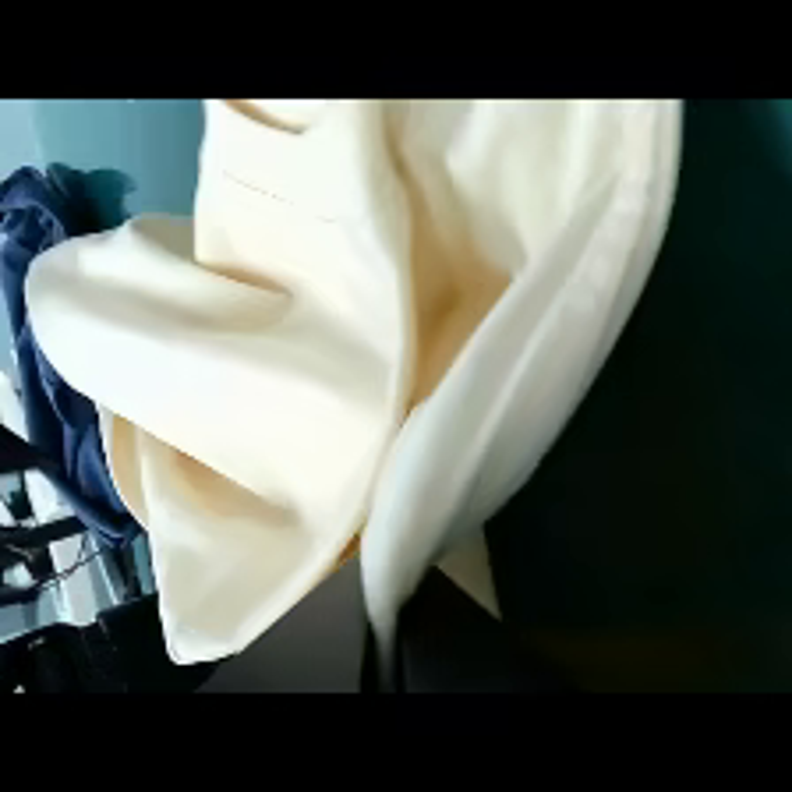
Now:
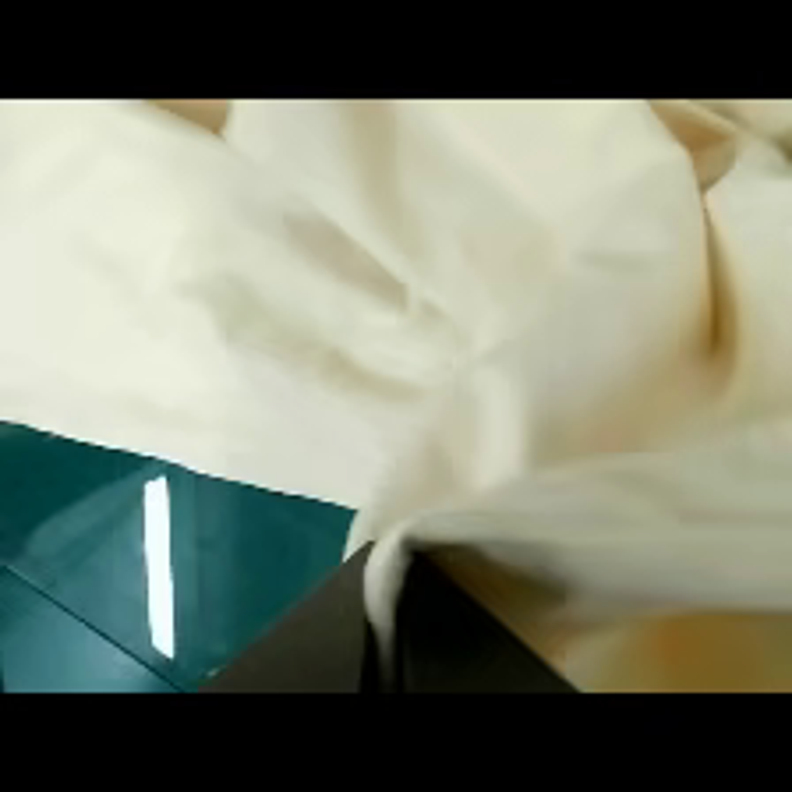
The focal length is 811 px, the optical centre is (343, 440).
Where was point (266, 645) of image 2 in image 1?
on the gripper
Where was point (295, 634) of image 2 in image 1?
on the gripper
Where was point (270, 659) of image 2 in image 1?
on the gripper
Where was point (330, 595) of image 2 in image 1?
on the gripper
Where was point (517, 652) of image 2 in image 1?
on the gripper
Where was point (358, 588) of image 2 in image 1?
on the gripper
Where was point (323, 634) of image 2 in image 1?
on the gripper
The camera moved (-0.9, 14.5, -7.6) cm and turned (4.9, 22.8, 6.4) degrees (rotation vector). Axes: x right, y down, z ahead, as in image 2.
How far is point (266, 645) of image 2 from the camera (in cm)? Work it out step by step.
Match in image 1: it moves with the camera, so can't triangulate
Estimated depth: about 11.9 cm
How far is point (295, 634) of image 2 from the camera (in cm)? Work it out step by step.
Match in image 1: it moves with the camera, so can't triangulate
Estimated depth: about 12.2 cm
